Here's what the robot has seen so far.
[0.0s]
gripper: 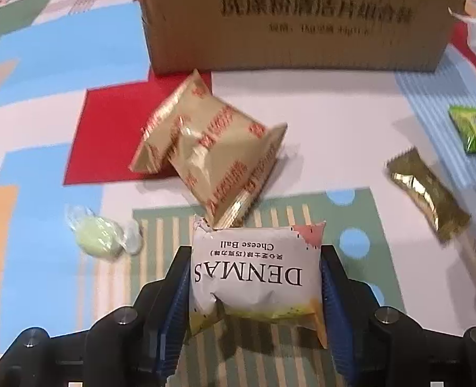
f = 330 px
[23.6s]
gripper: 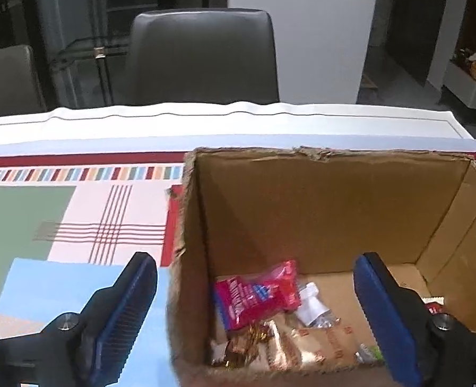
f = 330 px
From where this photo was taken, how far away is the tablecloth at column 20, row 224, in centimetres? The tablecloth at column 20, row 224 has a depth from the camera of 35.3 cm.
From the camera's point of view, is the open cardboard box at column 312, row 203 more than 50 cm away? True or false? False.
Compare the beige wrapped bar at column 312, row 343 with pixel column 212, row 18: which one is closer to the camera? Between the beige wrapped bar at column 312, row 343 and pixel column 212, row 18, the one closer to the camera is the beige wrapped bar at column 312, row 343.
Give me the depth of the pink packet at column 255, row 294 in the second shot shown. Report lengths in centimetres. The pink packet at column 255, row 294 in the second shot shown is at a depth of 25.9 cm.
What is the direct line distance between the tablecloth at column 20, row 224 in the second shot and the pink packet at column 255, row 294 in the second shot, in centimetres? As the crow flies, the tablecloth at column 20, row 224 in the second shot to the pink packet at column 255, row 294 in the second shot is 31.1 cm.
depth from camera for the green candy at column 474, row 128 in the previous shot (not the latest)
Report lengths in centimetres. The distance from the camera to the green candy at column 474, row 128 in the previous shot (not the latest) is 18.6 cm.
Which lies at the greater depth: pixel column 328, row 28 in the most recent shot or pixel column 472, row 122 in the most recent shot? Of pixel column 328, row 28 in the most recent shot and pixel column 472, row 122 in the most recent shot, the more distant from the viewpoint is pixel column 472, row 122 in the most recent shot.
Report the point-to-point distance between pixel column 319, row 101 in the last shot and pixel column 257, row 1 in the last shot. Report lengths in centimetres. Measured in 3D, the distance from pixel column 319, row 101 in the last shot to pixel column 257, row 1 in the last shot is 53.4 cm.
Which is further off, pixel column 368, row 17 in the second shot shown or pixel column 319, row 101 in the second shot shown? Between pixel column 319, row 101 in the second shot shown and pixel column 368, row 17 in the second shot shown, the one that lies farther from the camera is pixel column 319, row 101 in the second shot shown.
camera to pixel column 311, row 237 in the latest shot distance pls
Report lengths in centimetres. Pixel column 311, row 237 in the latest shot has a depth from the camera of 27.2 cm.
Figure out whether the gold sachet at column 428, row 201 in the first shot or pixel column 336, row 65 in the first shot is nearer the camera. Looking at pixel column 336, row 65 in the first shot and the gold sachet at column 428, row 201 in the first shot, the camera sits closer to the gold sachet at column 428, row 201 in the first shot.
